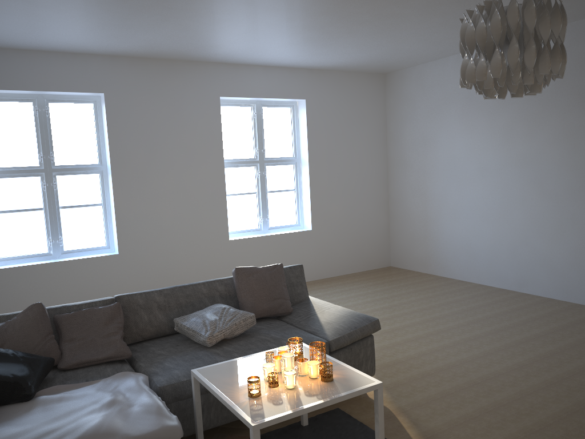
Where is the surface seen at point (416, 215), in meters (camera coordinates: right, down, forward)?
(1.71, -0.16, 7.00)

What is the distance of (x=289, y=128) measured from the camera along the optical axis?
22.3 feet

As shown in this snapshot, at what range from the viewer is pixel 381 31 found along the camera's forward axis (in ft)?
16.1

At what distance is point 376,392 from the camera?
235cm

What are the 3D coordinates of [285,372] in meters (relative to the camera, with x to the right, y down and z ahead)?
(-0.03, 0.67, 2.35)

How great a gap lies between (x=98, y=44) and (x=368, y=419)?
4.13 m

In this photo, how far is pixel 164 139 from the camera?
568cm

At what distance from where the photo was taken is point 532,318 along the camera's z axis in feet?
15.7

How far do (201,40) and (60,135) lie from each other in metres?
1.84

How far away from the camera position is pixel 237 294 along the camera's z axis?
3.63 m

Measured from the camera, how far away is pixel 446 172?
6465mm

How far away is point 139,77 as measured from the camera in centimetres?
549

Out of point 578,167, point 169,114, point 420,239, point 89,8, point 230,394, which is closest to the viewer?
point 230,394

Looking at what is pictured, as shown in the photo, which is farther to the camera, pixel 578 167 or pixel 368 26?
pixel 578 167

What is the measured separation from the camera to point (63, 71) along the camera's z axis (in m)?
5.10

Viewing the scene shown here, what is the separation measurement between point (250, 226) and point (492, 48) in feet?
16.5

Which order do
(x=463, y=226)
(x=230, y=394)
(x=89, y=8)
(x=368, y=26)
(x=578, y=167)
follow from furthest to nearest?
(x=463, y=226) > (x=578, y=167) > (x=368, y=26) > (x=89, y=8) > (x=230, y=394)

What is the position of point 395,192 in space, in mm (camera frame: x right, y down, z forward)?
(1488, -507, 7310)

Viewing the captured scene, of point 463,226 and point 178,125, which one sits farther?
point 463,226

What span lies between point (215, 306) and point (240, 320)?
0.25m

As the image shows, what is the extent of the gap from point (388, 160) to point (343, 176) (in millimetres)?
841

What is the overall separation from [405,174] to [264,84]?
233cm

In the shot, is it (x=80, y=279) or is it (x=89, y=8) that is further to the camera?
(x=80, y=279)
